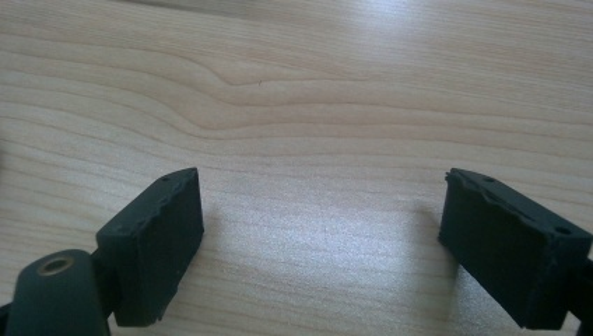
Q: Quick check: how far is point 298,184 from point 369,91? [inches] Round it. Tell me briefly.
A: From point 298,184 to point 369,91 it is 2 in.
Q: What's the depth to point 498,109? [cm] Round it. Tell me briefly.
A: The distance from the camera to point 498,109 is 13 cm.
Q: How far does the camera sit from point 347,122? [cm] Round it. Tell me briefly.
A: Point 347,122 lies at roughly 12 cm from the camera.
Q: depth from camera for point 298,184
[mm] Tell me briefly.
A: From the lens, point 298,184 is about 111 mm away.
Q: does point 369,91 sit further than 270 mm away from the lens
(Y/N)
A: N
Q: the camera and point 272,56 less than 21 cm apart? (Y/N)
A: Y
